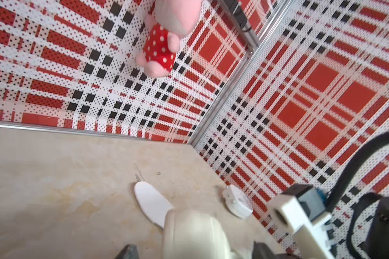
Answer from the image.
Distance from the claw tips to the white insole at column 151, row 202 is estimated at 34.6 centimeters.
